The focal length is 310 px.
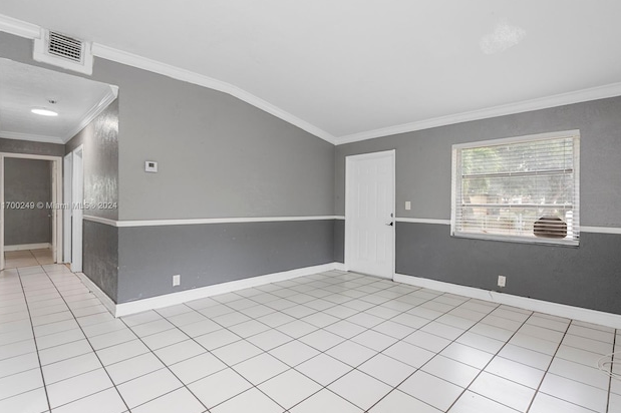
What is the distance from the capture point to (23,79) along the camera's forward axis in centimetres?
319

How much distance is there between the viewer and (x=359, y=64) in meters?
3.30

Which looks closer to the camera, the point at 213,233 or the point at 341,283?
the point at 213,233

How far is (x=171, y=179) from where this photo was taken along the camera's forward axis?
12.2 feet

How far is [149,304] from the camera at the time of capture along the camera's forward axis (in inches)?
139

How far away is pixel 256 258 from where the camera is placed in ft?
15.0

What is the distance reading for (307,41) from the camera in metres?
2.98

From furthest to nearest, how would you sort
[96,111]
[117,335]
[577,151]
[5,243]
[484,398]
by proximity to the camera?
[5,243] → [96,111] → [577,151] → [117,335] → [484,398]

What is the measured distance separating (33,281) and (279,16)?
523cm

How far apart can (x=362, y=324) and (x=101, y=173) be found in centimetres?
363

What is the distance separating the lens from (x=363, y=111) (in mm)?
4471

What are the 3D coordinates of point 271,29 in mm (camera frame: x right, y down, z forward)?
(-363, -1636, 2834)

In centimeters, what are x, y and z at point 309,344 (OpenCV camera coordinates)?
(-1, 122, 271)

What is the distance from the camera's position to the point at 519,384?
215cm

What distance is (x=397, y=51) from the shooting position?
2992 millimetres

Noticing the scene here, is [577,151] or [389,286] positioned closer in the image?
[577,151]

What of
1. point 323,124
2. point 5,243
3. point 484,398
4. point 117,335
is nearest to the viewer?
point 484,398

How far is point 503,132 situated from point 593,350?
2476 millimetres

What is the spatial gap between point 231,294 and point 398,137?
3.44m

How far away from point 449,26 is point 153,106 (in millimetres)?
3165

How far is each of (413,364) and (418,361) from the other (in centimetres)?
7

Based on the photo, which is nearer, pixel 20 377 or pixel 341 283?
pixel 20 377

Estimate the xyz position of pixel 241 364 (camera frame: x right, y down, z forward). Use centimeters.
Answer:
(-53, 122, 236)
